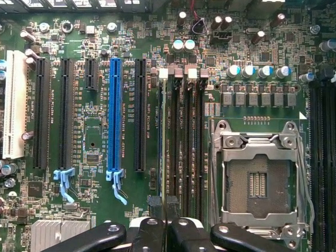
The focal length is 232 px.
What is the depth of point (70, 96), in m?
0.191
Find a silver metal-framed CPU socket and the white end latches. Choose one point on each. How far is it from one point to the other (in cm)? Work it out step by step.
Silver metal-framed CPU socket: at (258, 184), depth: about 18.6 cm
White end latches: at (162, 74), depth: about 17.4 cm
Difference across the image: about 11.7 cm
Depth difference = 18.6 - 17.4 = 1.2 cm
Straight-line distance = sqrt(difference across the image^2 + depth difference^2) = sqrt(11.7^2 + 1.2^2) = 11.8 cm
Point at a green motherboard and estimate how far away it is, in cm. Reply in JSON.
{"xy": [91, 123], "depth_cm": 19.3}
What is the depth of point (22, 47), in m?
0.196
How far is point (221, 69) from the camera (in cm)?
19.2
